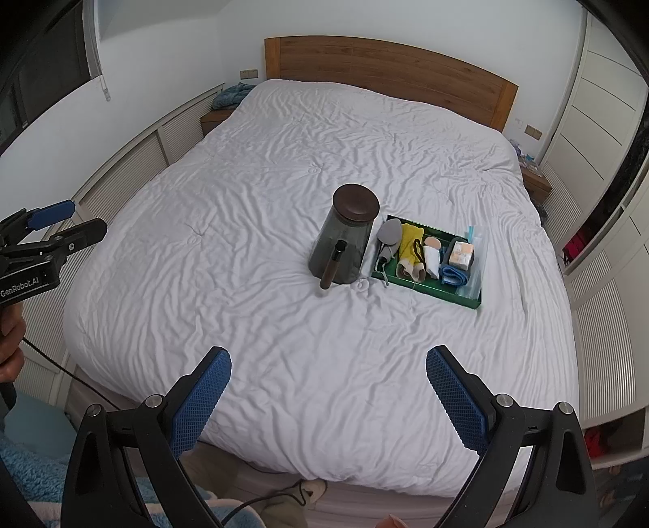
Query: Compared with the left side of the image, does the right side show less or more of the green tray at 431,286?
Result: More.
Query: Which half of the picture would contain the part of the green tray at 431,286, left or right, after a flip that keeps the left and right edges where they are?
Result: Right.
